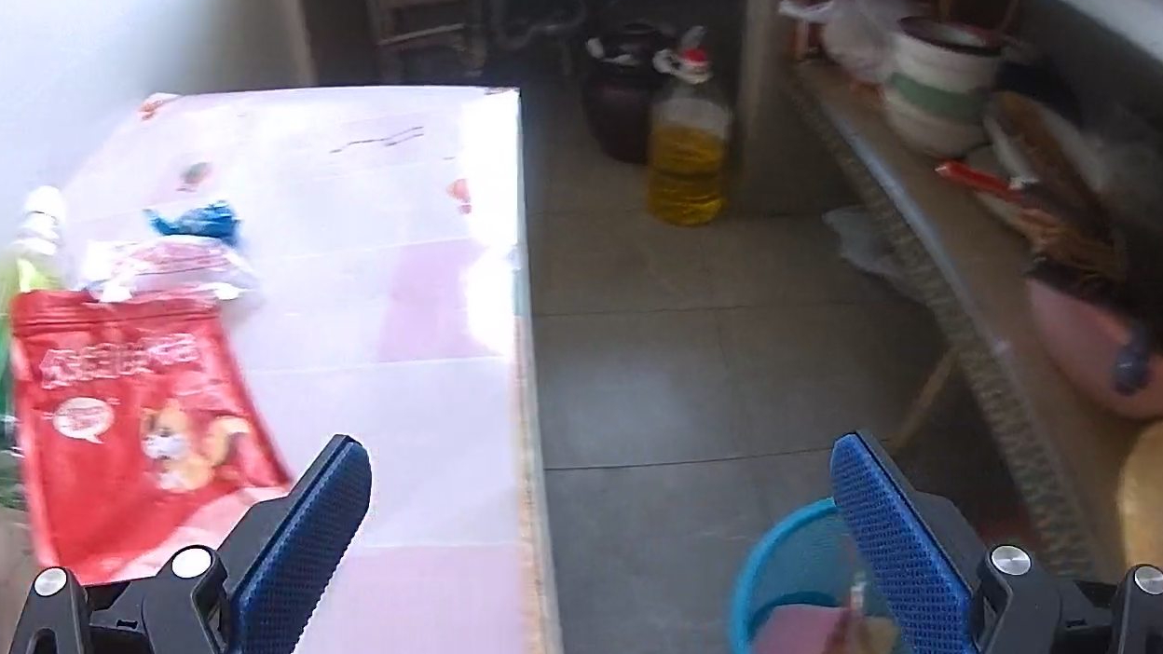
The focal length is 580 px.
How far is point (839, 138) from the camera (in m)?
0.739
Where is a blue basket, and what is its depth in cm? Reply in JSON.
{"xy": [808, 561], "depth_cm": 53.2}
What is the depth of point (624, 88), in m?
1.173
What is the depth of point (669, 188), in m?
1.134
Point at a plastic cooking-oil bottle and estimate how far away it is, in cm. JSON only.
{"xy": [689, 115], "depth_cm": 104.0}
